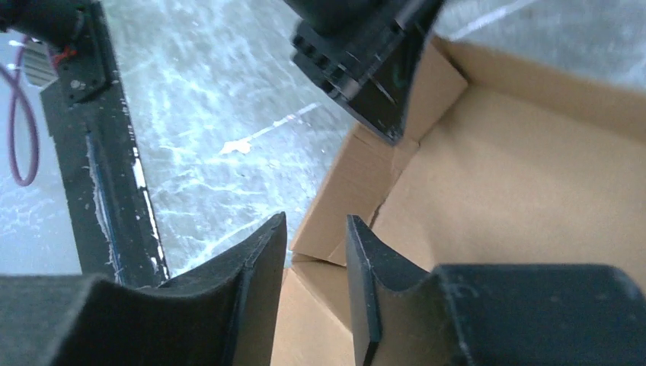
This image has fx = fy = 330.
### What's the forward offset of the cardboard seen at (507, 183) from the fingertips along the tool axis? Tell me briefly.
Roughly 75 millimetres ahead of the tips.

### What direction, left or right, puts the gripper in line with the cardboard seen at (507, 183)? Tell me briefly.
Right, I think.

